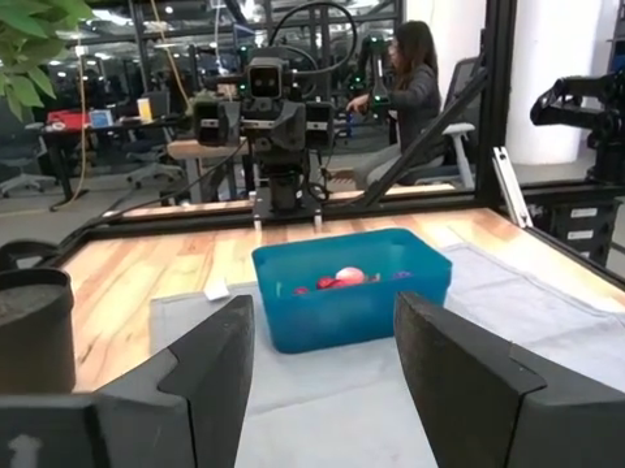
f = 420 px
- Next: pixel (59, 134) or pixel (205, 220), which is closer to the camera? Tell me briefly.
- Looks like pixel (205, 220).
- How much larger is the depth of pixel (60, 216) than that of pixel (46, 385)? Tell me briefly.
- Just about 312.2 centimeters.
- what depth is pixel (182, 362) at
Tell me briefly.
- Roughly 6.7 centimeters from the viewpoint.
- farther from camera: pixel (374, 323) than pixel (464, 103)?
- No
- Checking: how far is pixel (374, 323) from pixel (205, 220)? Tell me briefly.
- Estimated: 45.8 centimeters.
